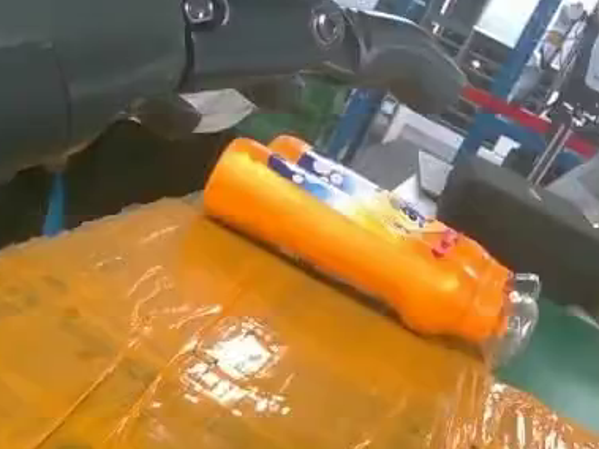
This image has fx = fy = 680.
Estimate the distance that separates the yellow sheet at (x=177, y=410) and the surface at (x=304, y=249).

247 millimetres.

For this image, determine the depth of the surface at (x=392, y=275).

561 millimetres.

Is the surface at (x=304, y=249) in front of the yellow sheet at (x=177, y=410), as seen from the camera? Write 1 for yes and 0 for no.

0

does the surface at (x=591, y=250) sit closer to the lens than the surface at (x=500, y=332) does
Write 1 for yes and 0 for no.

0

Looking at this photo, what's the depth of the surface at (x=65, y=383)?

332 millimetres.

